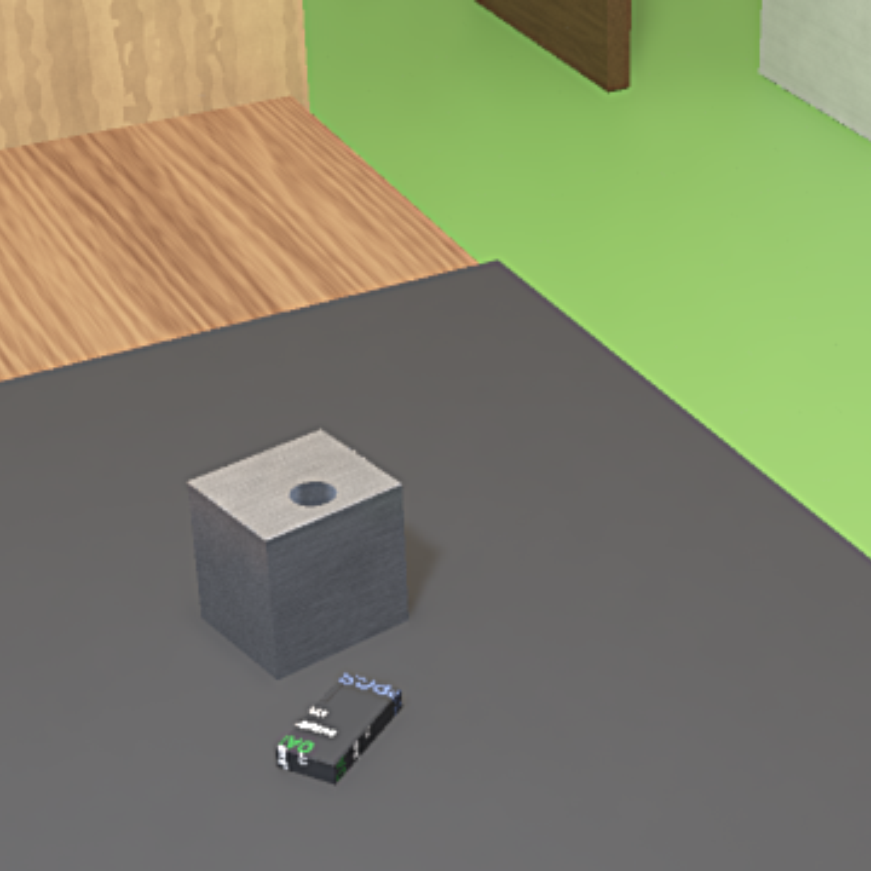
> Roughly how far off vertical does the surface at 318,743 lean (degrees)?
approx. 89°
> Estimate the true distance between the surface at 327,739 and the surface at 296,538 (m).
approx. 0.08 m
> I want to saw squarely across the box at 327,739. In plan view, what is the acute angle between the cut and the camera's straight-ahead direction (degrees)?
approx. 62°
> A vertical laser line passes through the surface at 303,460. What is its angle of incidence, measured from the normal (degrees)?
approx. 0°
